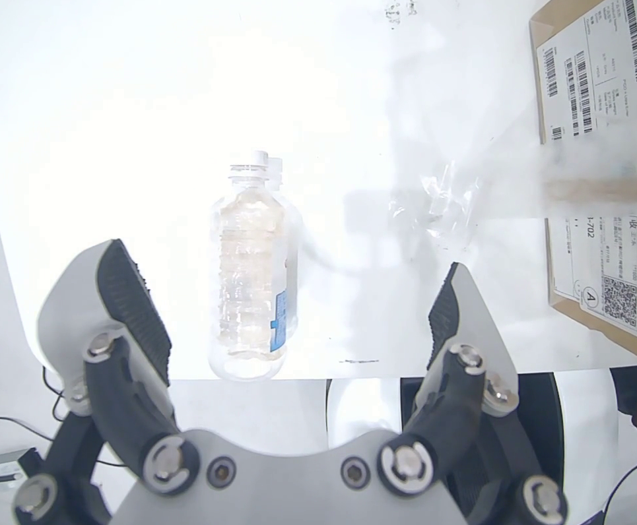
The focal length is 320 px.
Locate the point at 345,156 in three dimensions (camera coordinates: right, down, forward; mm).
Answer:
(23, -91, 270)

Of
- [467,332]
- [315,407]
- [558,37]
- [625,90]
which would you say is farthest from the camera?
[315,407]

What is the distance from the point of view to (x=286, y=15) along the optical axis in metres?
0.245

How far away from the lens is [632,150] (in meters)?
0.180

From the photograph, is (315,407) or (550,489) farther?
(315,407)

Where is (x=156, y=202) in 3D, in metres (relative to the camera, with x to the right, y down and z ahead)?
(-0.151, -0.056, 0.279)

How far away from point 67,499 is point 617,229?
0.958 feet

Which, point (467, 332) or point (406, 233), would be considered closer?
point (467, 332)

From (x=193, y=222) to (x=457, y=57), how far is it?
0.264 m

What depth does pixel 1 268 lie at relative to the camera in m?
0.929

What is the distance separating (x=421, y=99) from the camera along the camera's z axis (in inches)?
10.20

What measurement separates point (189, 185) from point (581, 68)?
0.994 ft

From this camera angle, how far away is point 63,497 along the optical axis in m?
0.059

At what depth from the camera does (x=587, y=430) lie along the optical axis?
1.988 feet

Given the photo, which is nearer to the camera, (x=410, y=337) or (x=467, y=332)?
(x=467, y=332)

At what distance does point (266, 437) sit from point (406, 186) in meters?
1.025

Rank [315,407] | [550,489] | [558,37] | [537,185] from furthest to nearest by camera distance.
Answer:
1. [315,407]
2. [537,185]
3. [558,37]
4. [550,489]

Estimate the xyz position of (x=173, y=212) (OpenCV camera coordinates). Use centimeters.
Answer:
(-13.4, -4.6, 28.1)

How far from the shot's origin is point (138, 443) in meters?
0.063

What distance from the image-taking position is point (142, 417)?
0.067m

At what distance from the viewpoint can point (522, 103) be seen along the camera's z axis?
0.843ft

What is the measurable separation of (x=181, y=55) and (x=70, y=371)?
10.86 inches

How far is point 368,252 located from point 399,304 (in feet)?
0.187
